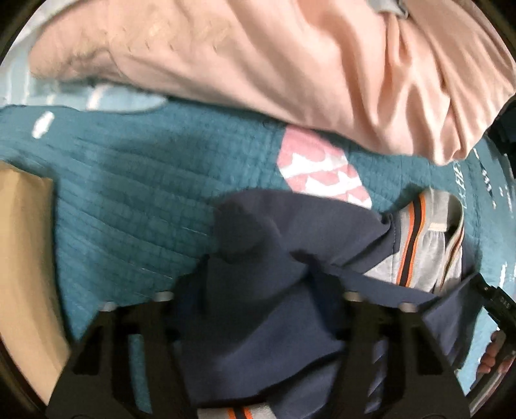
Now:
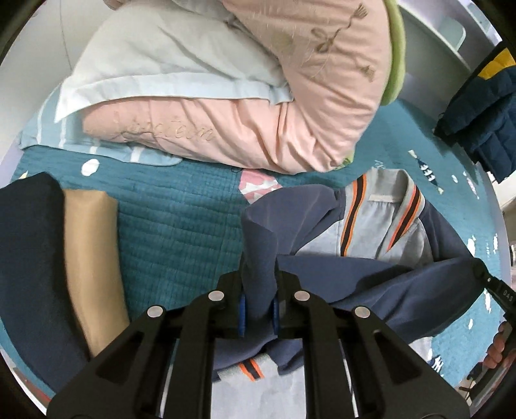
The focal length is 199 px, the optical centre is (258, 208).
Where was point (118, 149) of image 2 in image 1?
[77, 92]
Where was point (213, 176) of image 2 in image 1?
[225, 133]
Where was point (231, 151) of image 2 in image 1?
[272, 80]
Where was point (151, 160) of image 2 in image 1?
[115, 104]
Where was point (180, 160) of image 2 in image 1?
[162, 101]
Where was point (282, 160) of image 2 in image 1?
[390, 119]
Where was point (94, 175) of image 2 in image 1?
[46, 136]
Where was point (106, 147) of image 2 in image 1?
[65, 92]
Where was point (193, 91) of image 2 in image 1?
out of view
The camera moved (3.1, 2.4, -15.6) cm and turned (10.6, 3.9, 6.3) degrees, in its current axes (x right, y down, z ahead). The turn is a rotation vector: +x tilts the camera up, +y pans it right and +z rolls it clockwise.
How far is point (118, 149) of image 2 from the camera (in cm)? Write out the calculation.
In image 1: (77, 92)
Lens distortion: too large to triangulate
Estimated depth: about 28.0 cm
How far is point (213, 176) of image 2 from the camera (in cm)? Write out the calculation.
In image 1: (225, 133)
Lens distortion: small
Corrected for the turn = (225, 133) rotated by (-10.6, -3.9, -6.3) degrees = (207, 176)
Shift in x = 207 - 213 = -6 px, too small to triangulate
Estimated depth: about 30.2 cm
